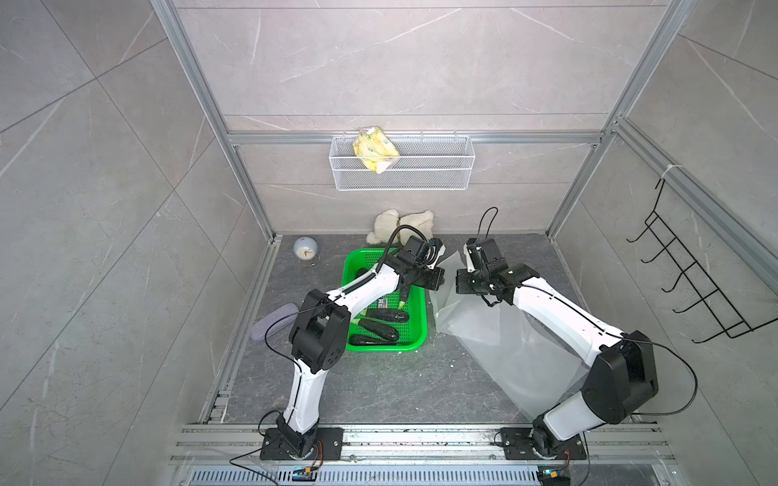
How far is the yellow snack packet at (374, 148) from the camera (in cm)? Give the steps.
True size ≈ 12.2 cm
Edge pixels: (359, 133), (388, 162)
Apparent size = √((388 - 359)² + (162 - 133)²) = 41 px
Focal length ≈ 300 px
Distance = focal length · true size / apparent size = 300 · 12.2 / 41 = 89.3 cm
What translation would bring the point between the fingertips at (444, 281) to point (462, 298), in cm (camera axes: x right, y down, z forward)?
3.9, 4.2, -8.0
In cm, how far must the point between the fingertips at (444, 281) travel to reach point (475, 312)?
16.3
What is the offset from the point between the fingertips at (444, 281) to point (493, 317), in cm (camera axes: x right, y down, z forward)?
17.0, 12.2, 5.1
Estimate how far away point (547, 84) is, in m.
0.837
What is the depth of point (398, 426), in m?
0.783
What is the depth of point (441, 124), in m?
0.921
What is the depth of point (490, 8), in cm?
70.4
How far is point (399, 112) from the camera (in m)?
0.888
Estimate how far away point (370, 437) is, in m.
0.766
